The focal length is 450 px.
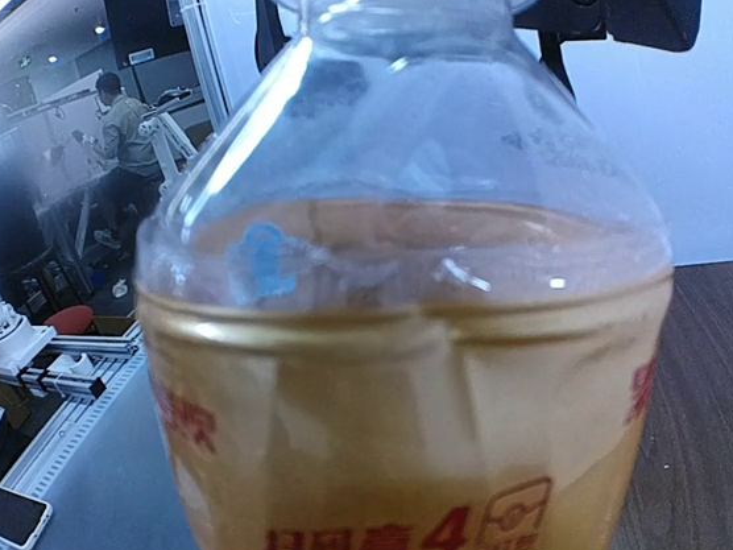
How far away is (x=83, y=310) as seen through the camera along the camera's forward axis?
1604 mm

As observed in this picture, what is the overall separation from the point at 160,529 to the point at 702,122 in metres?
0.919

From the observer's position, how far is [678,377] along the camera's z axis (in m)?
0.423

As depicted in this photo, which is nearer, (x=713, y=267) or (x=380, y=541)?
(x=380, y=541)

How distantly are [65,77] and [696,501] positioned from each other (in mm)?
4501

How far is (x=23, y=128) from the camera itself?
8.077ft

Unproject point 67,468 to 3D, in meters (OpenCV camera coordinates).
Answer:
(-0.430, 0.276, 0.503)

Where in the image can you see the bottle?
[406, 352]

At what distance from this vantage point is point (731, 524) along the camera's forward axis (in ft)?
0.850

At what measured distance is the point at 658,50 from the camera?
0.498 m

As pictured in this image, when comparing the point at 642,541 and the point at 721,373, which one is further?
the point at 721,373

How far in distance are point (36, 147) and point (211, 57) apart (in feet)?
9.505

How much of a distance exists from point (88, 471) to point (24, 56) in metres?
4.460

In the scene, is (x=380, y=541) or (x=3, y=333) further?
(x=3, y=333)

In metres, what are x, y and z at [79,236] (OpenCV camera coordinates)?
(-2.186, -0.283, 2.927)

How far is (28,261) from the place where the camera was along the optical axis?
2.374 m

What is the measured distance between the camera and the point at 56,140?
2.679 metres

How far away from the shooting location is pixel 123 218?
3.286 meters
